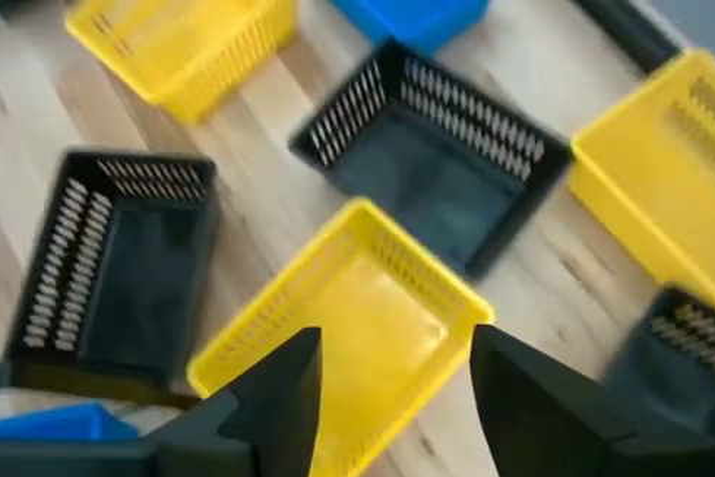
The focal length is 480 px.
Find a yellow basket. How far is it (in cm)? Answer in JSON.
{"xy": [366, 286], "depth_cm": 34.2}
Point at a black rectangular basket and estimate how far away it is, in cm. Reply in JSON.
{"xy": [111, 291], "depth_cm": 35.5}
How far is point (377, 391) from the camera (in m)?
0.322
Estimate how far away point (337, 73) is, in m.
0.392
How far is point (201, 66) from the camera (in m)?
0.340
